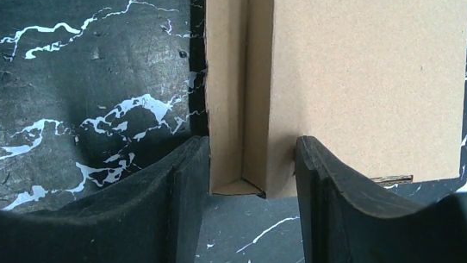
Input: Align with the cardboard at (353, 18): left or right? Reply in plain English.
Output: From the hand's current position, the cardboard at (353, 18) is to the right.
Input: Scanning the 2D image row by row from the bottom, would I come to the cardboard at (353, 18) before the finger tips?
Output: No.
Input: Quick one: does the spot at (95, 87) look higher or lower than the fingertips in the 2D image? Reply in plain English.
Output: The spot at (95, 87) is higher in the 2D image.
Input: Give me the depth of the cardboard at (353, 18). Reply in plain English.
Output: From the lens, the cardboard at (353, 18) is about 15.9 centimetres away.
